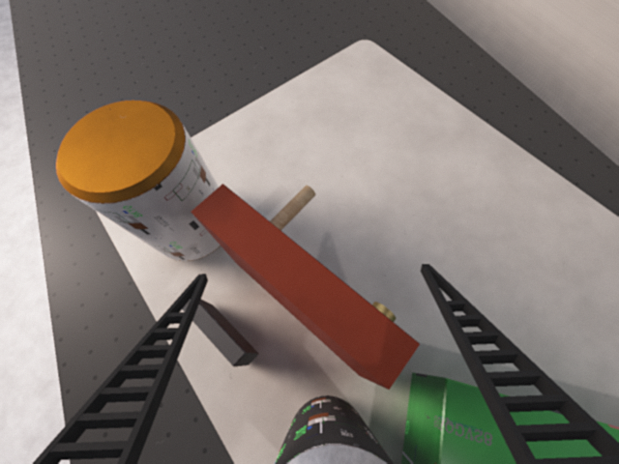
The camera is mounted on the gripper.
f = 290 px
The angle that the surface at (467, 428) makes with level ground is 0 degrees.
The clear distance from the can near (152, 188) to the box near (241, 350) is 4 cm.
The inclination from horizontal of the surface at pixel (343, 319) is 0 degrees.
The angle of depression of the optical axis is 66 degrees.
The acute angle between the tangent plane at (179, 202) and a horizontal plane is 90 degrees.
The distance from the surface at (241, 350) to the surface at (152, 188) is 11 cm.
